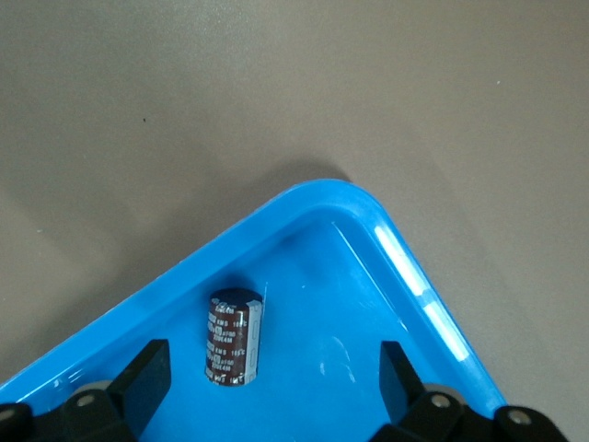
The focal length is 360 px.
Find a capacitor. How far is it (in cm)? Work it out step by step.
Location: (234, 308)
Edges: (229, 385), (237, 288)
Span in pixels = sqrt((237 - 229)^2 + (385 - 288)^2) = 97 px
Real span: about 5.1 cm
Depth = focal length * real span / span in pixels = 360 * 5.1 / 97 = 18.9 cm
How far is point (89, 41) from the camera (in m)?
0.185
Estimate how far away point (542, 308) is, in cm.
21.8
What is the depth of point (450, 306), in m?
0.217
